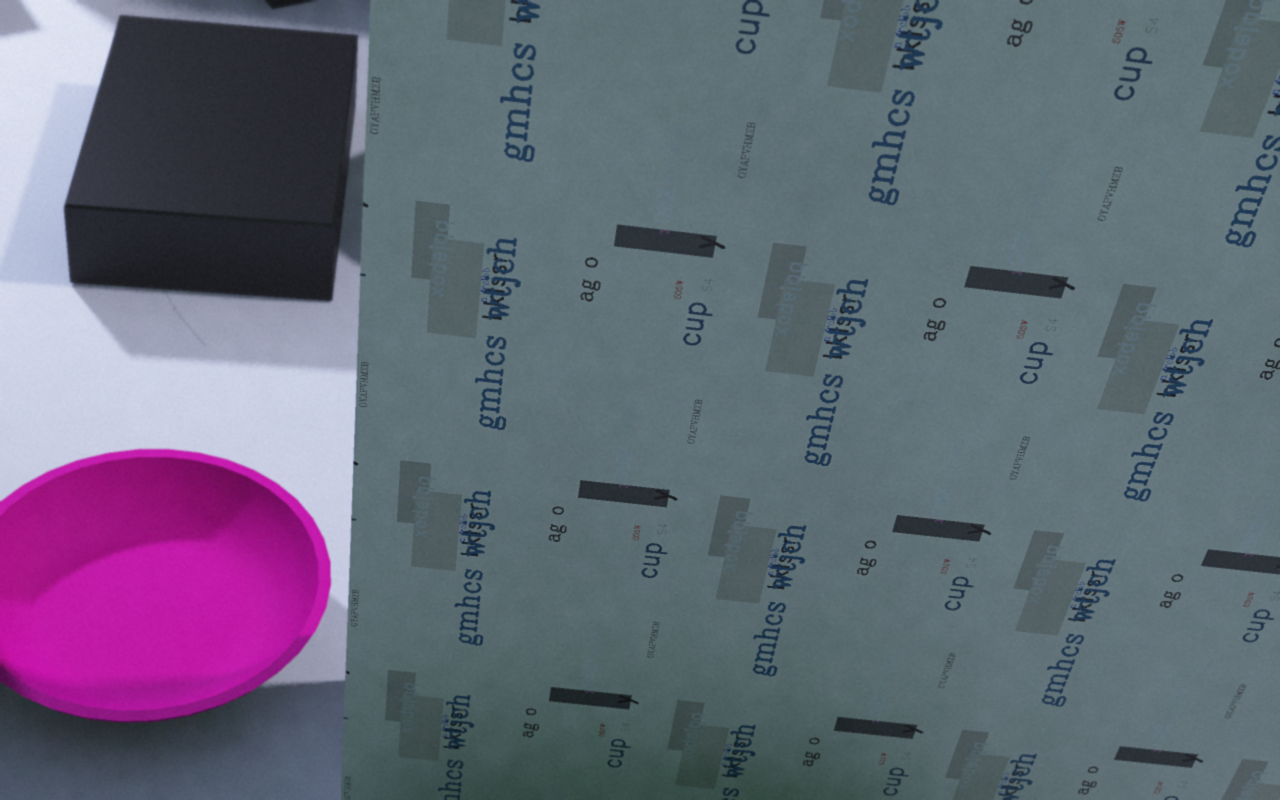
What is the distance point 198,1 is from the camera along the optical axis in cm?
69.6

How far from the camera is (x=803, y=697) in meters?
0.403

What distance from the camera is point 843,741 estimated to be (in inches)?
16.22

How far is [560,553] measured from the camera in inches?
14.87

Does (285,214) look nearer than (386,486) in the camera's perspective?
No

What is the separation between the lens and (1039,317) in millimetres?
336

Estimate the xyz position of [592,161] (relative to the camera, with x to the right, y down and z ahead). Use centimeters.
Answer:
(-0.7, -3.8, 31.8)

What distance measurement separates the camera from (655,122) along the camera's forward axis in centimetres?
31.3

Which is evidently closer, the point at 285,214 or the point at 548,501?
the point at 548,501

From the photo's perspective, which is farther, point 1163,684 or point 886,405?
point 1163,684

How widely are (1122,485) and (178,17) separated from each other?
1.419 feet

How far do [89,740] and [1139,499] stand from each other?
0.803ft

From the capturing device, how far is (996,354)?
0.342 m

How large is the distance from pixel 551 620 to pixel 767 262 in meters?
0.096

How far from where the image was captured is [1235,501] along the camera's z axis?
0.363m

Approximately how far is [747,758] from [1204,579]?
101mm

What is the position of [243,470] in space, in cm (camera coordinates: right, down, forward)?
(-10.0, 1.8, 50.8)
